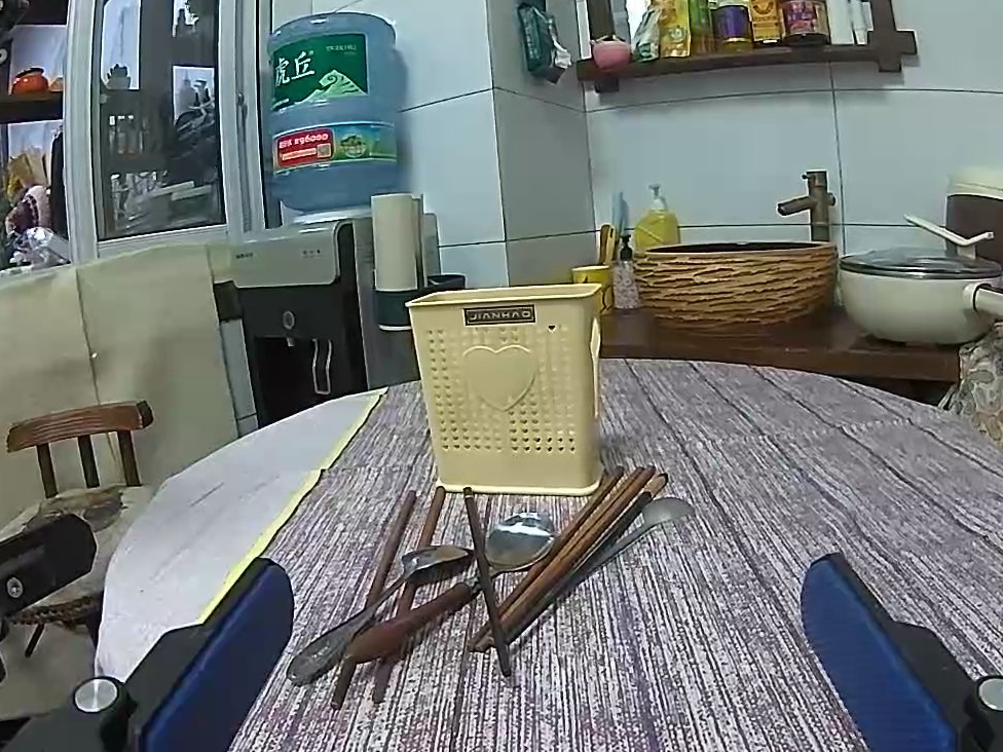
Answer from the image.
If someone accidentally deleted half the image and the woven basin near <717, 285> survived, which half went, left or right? left
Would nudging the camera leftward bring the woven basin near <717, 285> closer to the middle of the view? no
